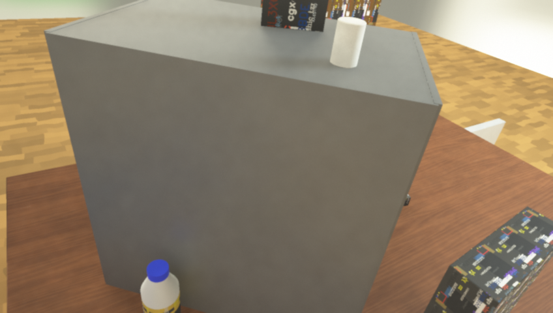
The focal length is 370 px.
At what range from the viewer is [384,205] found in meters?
0.425

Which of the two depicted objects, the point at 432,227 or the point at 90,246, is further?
the point at 432,227

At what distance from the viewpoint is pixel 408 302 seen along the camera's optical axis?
68.5 cm

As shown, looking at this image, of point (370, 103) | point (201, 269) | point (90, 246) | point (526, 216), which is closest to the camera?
point (370, 103)

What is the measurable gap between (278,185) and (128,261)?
1.046ft

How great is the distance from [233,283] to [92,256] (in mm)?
313

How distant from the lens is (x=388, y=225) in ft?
1.440

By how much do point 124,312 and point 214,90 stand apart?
1.430ft

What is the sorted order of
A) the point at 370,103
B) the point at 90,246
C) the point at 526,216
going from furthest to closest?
the point at 90,246, the point at 526,216, the point at 370,103

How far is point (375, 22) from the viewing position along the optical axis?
1.820m

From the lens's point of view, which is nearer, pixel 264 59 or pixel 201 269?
pixel 264 59

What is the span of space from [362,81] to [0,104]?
273.1 centimetres

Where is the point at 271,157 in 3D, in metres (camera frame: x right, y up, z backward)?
(-0.006, -0.001, -0.426)

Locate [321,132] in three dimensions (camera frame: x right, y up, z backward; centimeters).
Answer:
(4.9, 2.6, -39.3)

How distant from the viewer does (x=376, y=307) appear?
2.193 feet

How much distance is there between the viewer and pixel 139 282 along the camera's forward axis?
2.045 feet

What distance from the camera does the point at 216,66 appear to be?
381mm

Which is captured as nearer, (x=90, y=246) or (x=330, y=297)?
(x=330, y=297)

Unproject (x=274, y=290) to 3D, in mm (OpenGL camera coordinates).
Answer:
(-2, -202, -552)

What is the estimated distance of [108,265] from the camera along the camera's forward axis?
61.9cm

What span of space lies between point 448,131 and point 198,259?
1063 mm

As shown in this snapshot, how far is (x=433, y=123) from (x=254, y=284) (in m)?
0.353

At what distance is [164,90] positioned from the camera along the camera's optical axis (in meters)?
0.412
